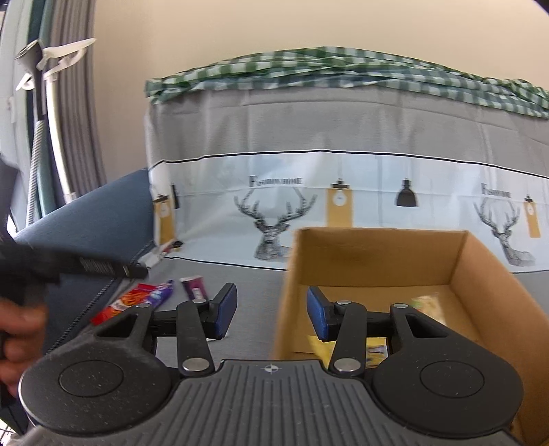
Depth-wise, pixel (417, 244) or pixel (409, 117): which comes first?
A. pixel (409, 117) B. pixel (417, 244)
B
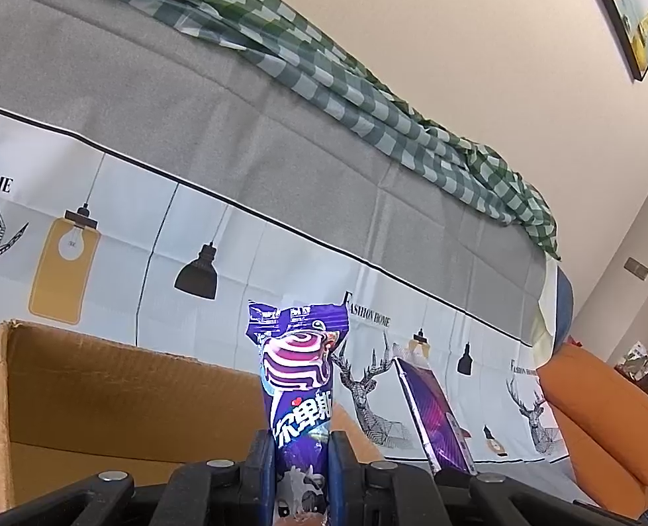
Depth-wise, pixel (623, 169) or pixel (354, 255): which comes first?
A. pixel (354, 255) B. pixel (623, 169)
A
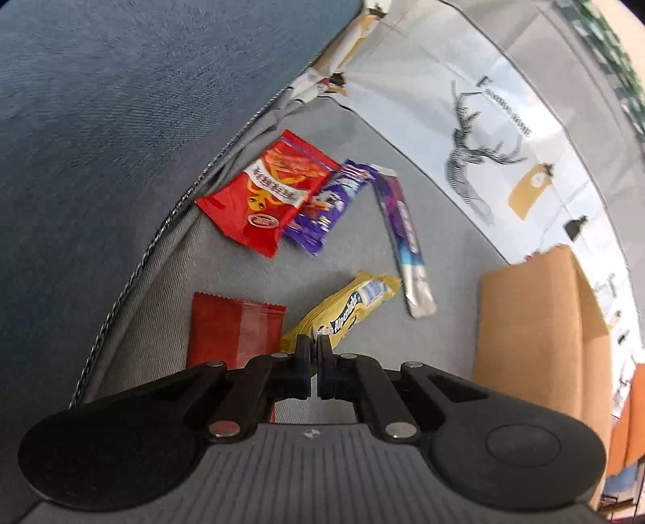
Depth-wise, pixel (255, 170) or pixel (146, 411): which comes first?
A. pixel (146, 411) B. pixel (255, 170)
A
